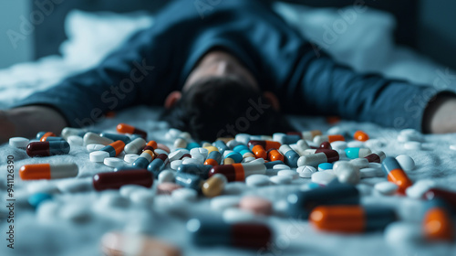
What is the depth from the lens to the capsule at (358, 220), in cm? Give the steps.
Opposite edges: (309, 218), (396, 218)
Real size across the line of sight ≈ 2.7 cm
Size in the image = 396 - 309 = 87 px
Focal length ≈ 670 px
Depth = focal length × real size / size in the image = 670 × 2.7 / 87 = 20.8 cm
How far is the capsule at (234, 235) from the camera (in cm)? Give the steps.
Opposite edges: (186, 230), (272, 234)
Real size across the line of sight ≈ 2.5 cm
Size in the image = √((272 - 186)² + (234 - 230)²) = 86 px
Depth = focal length × real size / size in the image = 670 × 2.5 / 86 = 19.5 cm
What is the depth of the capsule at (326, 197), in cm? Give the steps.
Opposite edges: (287, 208), (359, 193)
Real size across the line of sight ≈ 2.4 cm
Size in the image = √((359 - 287)² + (208 - 193)²) = 74 px
Depth = focal length × real size / size in the image = 670 × 2.4 / 74 = 21.7 cm
